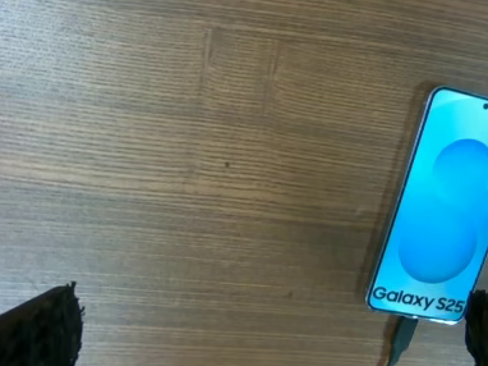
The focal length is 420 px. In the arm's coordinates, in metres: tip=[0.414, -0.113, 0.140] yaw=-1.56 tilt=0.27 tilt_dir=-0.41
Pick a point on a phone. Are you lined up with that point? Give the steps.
Phone: pixel (475, 135)
Spot straight below the gripper: (251, 170)
Gap right in the picture ≈ 0.132 m
Gap up in the picture ≈ 0.022 m
Picture right, in the arm's axes = (cos(yaw), sin(yaw)) = (cos(-1.56), sin(-1.56)) = (0.011, -1.000)
Picture up, in the arm's axes = (-sin(yaw), cos(yaw)) = (1.000, 0.011)
Move = gap right · picture right + gap up · picture up = 0.132 · (0.011, -1.000) + 0.022 · (1.000, 0.011) = (0.023, -0.132) m
Goal = tip + move = (0.414, -0.113) + (0.023, -0.132) = (0.437, -0.245) m
Distance to move = √(0.023² + (-0.132)²) = 0.134 m
Lined up (within 0.02 m)? 0.134 ≥ 0.02, so no
